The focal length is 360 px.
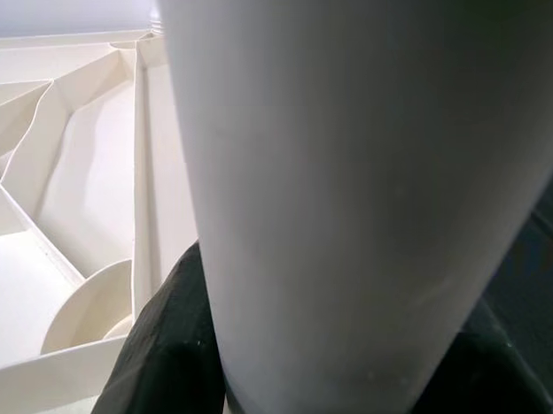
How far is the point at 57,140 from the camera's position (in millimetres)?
251

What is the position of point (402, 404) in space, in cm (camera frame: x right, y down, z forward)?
(2.2, 3.4, 6.2)

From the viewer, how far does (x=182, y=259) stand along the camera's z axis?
7.3 centimetres

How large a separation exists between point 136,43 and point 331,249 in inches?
15.41

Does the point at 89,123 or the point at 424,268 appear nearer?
the point at 424,268

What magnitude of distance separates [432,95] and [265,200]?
24 millimetres

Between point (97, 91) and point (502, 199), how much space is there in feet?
1.116

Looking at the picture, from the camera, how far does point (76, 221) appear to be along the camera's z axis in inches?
7.07

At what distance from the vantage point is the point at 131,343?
0.194 ft

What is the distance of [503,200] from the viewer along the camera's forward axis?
0.173 ft

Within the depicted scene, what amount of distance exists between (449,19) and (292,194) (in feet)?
0.084

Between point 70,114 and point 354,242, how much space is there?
30.6 centimetres

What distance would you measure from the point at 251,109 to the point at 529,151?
0.125ft

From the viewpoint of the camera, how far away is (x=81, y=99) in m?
0.303

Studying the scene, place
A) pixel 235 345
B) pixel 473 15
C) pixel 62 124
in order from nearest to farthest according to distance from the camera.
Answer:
pixel 473 15 → pixel 235 345 → pixel 62 124

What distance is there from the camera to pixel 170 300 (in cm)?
6.2

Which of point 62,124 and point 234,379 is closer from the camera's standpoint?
point 234,379

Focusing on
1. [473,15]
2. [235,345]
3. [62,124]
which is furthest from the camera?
[62,124]

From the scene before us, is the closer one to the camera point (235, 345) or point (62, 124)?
point (235, 345)

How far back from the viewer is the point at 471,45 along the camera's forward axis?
3.7cm

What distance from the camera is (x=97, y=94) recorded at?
0.314 meters

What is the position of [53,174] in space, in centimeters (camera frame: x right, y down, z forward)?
(-13.5, -2.0, 21.4)

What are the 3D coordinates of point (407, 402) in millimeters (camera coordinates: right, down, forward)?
(22, 34, 62)
